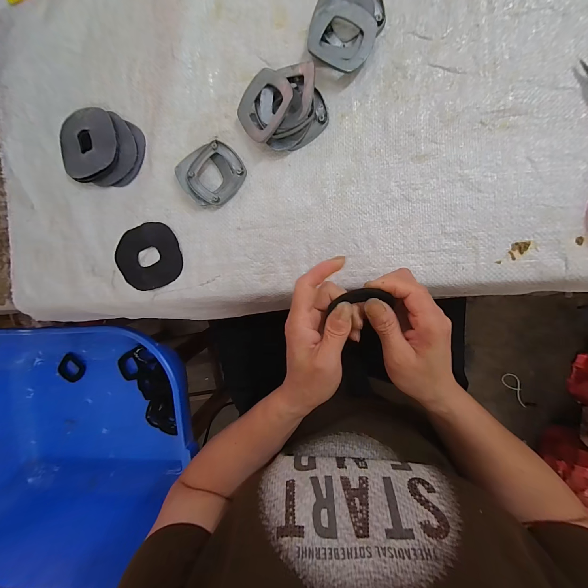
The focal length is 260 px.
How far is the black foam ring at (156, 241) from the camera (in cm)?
32.0
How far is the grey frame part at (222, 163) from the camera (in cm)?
30.0
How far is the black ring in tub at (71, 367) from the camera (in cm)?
63.9
